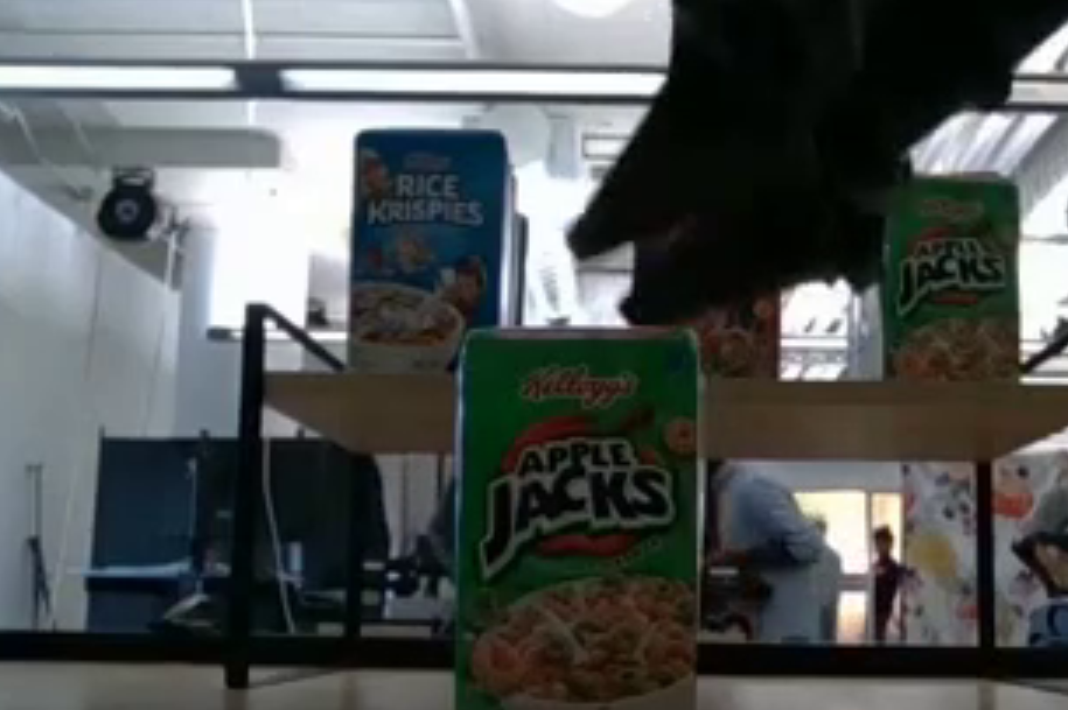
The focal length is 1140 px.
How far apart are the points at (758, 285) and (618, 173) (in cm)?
8.1
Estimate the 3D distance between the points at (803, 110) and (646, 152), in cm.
4.8
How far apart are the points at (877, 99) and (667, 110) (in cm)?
6.4
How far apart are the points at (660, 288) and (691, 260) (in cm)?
1.5
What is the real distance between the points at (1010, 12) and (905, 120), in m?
0.042
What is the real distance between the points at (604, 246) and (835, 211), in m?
0.127
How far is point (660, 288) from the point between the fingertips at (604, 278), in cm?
3.1
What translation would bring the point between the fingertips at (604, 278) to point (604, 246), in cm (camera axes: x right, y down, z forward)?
0.1, -0.3, -3.4
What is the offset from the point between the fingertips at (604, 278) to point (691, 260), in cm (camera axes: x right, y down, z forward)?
3.0, -1.1, 2.5
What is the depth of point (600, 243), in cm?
34.8
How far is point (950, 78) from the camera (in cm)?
35.2
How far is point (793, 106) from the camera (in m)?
0.318
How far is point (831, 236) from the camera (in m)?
0.454
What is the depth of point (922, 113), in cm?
35.7
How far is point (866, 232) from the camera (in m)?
0.430
